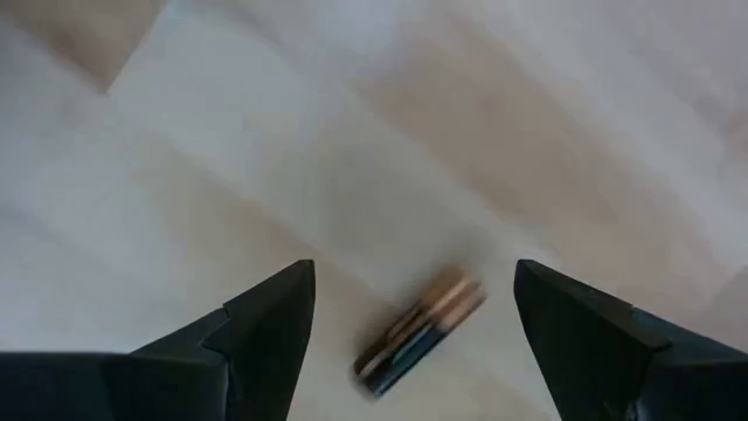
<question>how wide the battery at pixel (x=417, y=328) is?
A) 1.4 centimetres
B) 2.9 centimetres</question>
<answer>A) 1.4 centimetres</answer>
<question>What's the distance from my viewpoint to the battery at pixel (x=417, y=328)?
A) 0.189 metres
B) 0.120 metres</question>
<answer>B) 0.120 metres</answer>
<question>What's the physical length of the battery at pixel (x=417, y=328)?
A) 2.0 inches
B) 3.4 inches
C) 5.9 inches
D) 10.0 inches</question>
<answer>A) 2.0 inches</answer>
